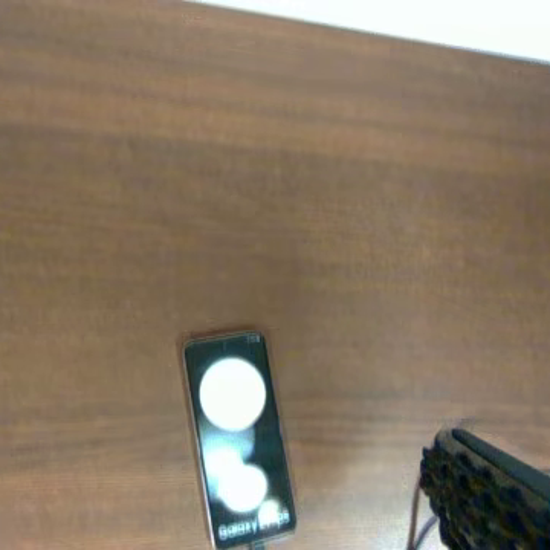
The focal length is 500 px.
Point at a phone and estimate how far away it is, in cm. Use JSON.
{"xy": [245, 478], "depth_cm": 39.8}
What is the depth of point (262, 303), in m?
0.43
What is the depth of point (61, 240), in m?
0.40
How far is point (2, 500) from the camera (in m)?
0.36
